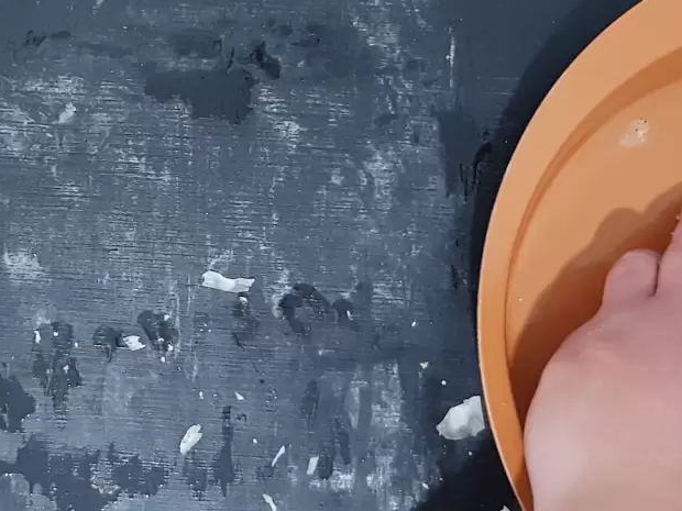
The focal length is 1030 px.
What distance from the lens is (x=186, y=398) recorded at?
68 cm

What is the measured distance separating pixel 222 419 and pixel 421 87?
0.87 feet

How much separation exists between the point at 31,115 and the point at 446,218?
291mm

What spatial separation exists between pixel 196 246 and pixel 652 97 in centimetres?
32

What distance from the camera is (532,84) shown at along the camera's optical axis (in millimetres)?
745

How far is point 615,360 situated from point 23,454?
381 millimetres

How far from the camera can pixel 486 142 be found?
0.73 m

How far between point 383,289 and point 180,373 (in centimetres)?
15

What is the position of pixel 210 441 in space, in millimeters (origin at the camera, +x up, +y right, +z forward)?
(-125, -87, 680)

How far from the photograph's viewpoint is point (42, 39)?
0.69 metres

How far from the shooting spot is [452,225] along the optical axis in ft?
2.37

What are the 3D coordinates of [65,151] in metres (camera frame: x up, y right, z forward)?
(0.07, -0.19, 0.68)

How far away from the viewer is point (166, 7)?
0.70 metres

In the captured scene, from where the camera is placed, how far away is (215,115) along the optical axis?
70cm

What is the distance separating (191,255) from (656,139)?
0.32m

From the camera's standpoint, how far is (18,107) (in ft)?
2.23

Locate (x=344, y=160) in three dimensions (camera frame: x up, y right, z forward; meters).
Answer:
(0.06, 0.00, 0.72)

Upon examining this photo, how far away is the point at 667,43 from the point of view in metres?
0.69
